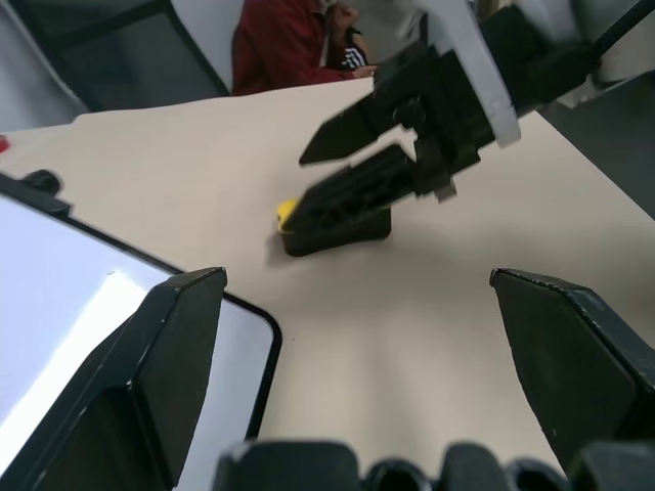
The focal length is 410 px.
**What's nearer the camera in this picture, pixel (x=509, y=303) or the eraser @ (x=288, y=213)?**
Pixel (x=509, y=303)

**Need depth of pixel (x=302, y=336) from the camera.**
Around 20.8 centimetres

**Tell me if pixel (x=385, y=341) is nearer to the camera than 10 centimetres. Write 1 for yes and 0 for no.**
0

